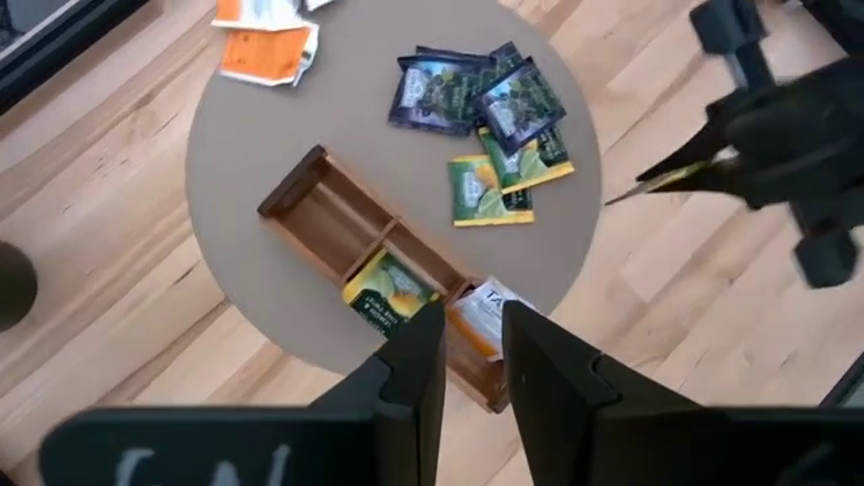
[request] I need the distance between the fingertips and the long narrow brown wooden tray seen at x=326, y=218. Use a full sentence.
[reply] The gap from the gripper tips to the long narrow brown wooden tray seen at x=326, y=218 is around 29.6 centimeters.
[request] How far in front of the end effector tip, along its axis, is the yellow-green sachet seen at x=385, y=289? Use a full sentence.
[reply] The gripper's remaining advance to be level with the yellow-green sachet seen at x=385, y=289 is 21.5 centimeters.
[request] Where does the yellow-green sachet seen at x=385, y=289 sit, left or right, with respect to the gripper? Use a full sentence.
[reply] Horizontally, the yellow-green sachet seen at x=385, y=289 is offset from the gripper to the left.
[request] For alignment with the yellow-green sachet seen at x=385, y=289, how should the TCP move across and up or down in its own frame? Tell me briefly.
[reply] Move 5.0 centimeters left and 9.3 centimeters down.
